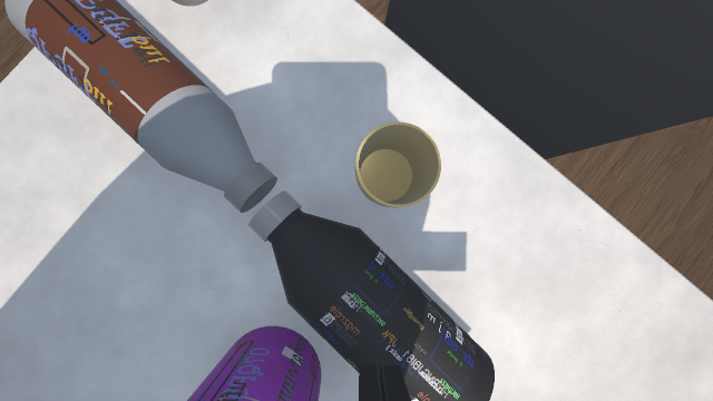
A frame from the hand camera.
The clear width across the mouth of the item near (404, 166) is 4 cm.
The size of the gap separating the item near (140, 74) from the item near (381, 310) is 1 cm.
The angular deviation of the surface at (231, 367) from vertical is 0°.
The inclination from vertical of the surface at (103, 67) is 82°.
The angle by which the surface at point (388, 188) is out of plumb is 90°.
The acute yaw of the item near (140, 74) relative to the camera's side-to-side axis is 43°.
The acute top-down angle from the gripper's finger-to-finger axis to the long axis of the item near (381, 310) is 43°.
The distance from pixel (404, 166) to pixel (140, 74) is 16 cm.
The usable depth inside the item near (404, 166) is 5 cm.
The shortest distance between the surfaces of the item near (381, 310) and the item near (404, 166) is 2 cm.
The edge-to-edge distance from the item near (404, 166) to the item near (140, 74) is 5 cm.
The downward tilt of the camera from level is 87°.
